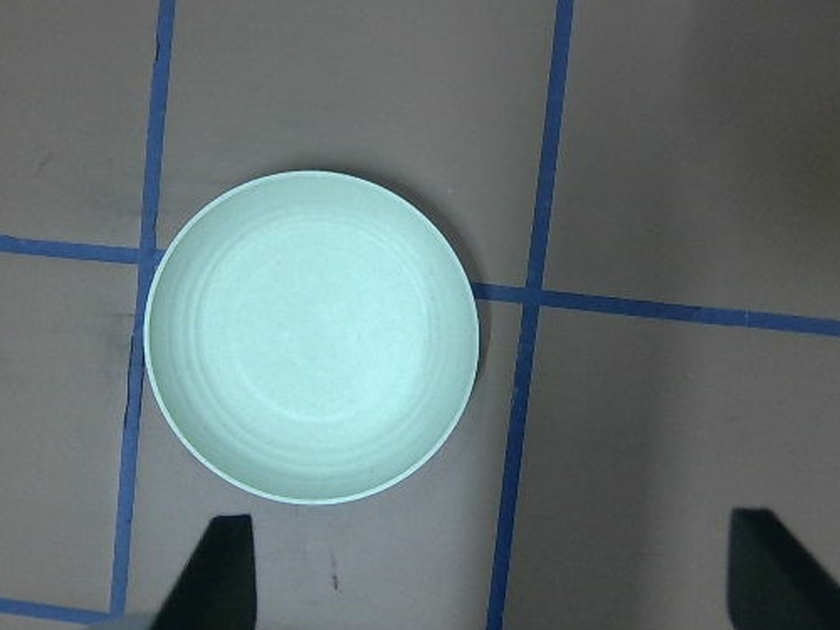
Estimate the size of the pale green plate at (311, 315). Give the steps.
True size ≈ 20.1 cm
Opposite edges: (145, 337), (477, 337)
Apparent size = 477 - 145 = 332 px
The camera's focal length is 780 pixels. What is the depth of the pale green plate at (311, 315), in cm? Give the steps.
Distance = focal length × true size / apparent size = 780 × 20.1 / 332 = 47.2 cm
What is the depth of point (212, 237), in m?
0.48
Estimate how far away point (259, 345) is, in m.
0.49
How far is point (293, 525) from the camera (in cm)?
49.8
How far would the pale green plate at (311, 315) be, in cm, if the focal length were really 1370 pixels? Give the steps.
Distance = focal length × true size / apparent size = 1370 × 20.1 / 332 = 82.9 cm
